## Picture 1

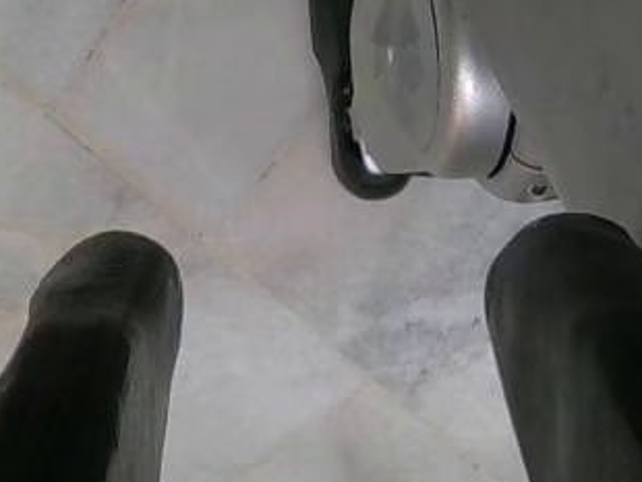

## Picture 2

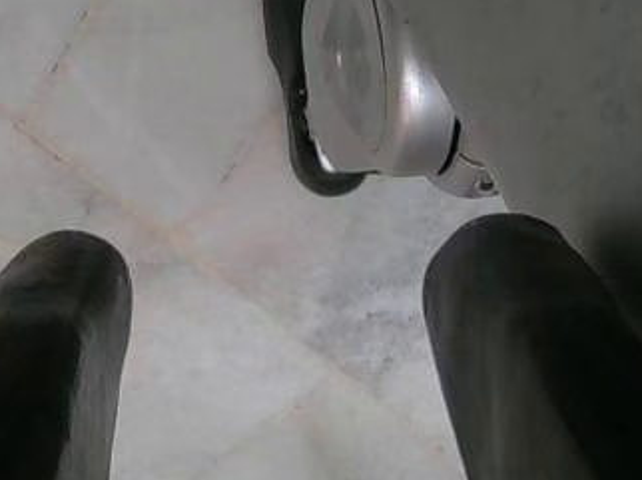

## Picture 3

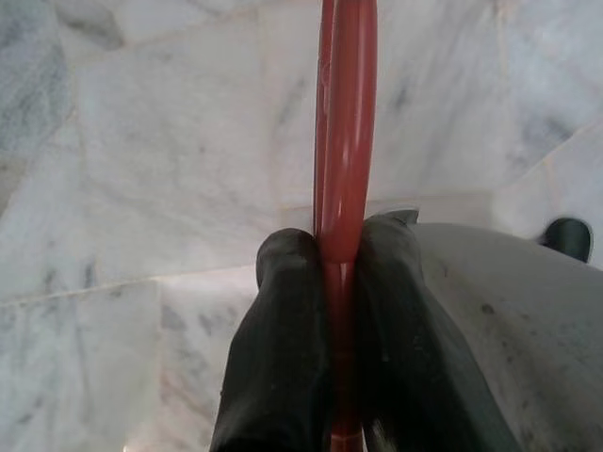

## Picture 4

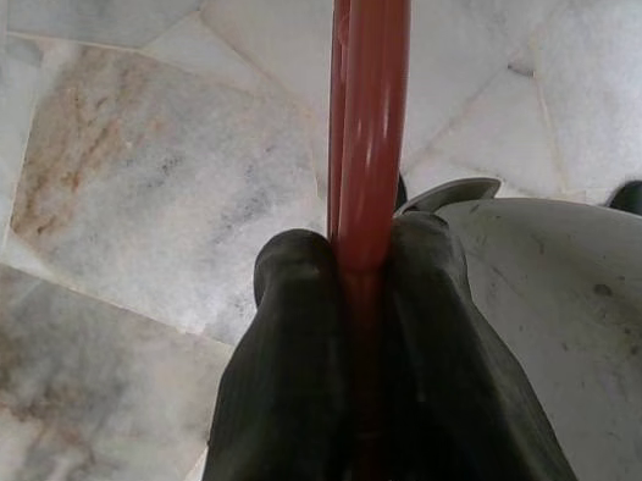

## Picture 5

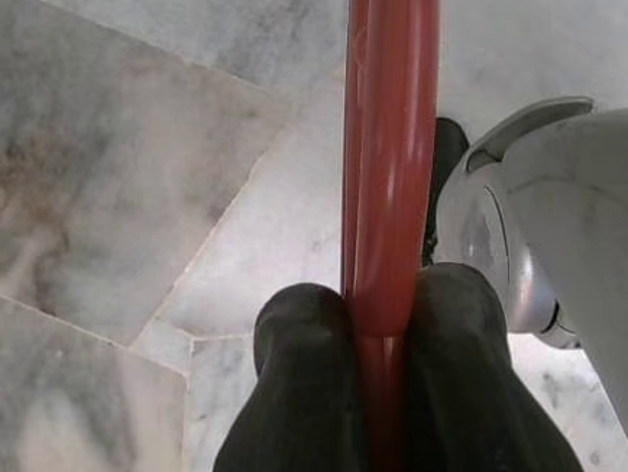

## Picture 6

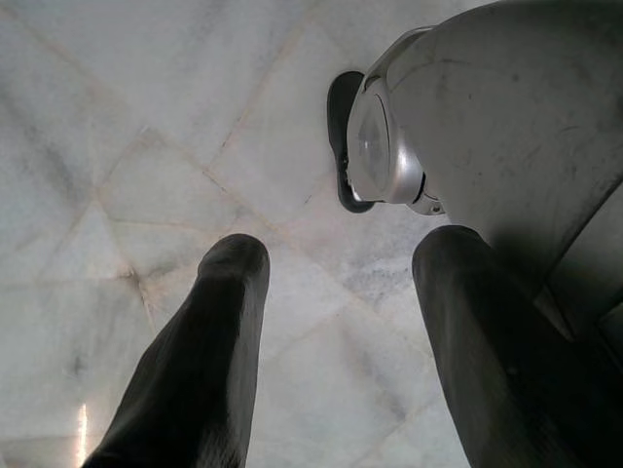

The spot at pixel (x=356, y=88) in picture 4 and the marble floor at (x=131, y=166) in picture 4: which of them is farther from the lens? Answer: marble floor at (x=131, y=166) in picture 4
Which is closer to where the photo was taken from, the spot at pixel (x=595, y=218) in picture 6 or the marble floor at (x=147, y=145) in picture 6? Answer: spot at pixel (x=595, y=218) in picture 6
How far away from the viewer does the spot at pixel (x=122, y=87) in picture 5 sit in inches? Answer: 24.8
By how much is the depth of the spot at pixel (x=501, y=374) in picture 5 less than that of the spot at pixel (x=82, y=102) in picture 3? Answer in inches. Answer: 22.2
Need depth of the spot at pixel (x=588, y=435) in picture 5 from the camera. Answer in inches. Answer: 24.1
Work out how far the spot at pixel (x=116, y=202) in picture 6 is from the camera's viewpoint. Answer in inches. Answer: 23.3
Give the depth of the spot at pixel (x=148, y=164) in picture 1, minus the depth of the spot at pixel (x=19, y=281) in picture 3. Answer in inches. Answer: -4.4
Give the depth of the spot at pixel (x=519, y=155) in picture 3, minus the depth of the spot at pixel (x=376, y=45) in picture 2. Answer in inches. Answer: 12.9
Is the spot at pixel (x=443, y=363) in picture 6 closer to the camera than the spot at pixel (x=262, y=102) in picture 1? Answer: Yes
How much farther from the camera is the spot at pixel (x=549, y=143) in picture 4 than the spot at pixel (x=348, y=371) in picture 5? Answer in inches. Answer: 19.8
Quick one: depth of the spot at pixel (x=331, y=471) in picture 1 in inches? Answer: 26.1
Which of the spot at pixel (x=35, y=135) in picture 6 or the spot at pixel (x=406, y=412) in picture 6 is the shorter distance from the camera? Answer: spot at pixel (x=35, y=135) in picture 6
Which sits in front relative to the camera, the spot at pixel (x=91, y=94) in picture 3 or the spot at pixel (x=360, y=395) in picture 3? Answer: spot at pixel (x=360, y=395) in picture 3
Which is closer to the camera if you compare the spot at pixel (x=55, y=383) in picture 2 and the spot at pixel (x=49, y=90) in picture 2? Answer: spot at pixel (x=55, y=383) in picture 2
